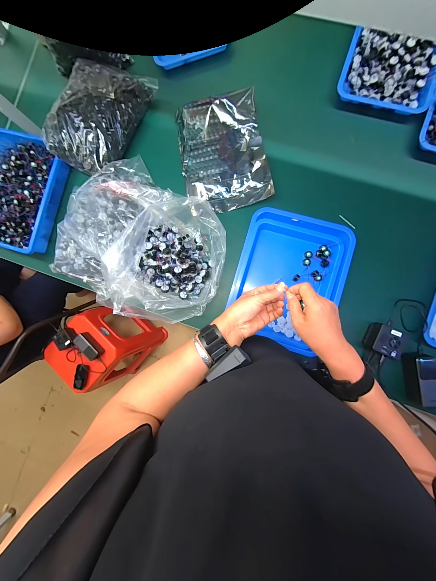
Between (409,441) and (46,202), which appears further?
(46,202)

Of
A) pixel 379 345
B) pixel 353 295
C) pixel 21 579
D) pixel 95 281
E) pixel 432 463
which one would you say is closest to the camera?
pixel 21 579

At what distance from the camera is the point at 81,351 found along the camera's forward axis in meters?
0.871

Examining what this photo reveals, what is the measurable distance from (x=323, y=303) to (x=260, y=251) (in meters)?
0.323

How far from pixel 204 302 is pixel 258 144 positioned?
0.499 meters

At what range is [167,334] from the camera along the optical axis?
1.370m

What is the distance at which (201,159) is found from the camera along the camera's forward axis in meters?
0.600

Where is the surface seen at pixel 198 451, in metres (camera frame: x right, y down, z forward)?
(-0.017, 0.138, 0.165)

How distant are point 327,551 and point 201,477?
9.3 cm

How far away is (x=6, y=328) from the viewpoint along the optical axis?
77.0 centimetres

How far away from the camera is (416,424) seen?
1200 millimetres

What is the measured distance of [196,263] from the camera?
0.557 meters

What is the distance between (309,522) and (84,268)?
684 millimetres

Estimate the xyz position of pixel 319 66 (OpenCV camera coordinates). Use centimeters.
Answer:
(30.6, -67.1, 57.8)

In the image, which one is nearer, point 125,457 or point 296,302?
point 125,457

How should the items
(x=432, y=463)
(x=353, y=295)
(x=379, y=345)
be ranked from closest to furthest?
(x=432, y=463)
(x=379, y=345)
(x=353, y=295)

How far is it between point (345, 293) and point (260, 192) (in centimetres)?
53.8

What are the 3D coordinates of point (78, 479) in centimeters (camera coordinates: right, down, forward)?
(-11.9, 16.1, 16.4)

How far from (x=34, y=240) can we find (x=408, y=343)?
1.177m

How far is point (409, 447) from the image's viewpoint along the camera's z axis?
0.263 metres

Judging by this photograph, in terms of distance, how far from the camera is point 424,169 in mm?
588

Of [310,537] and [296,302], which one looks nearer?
[310,537]

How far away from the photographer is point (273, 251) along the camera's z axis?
0.597 metres
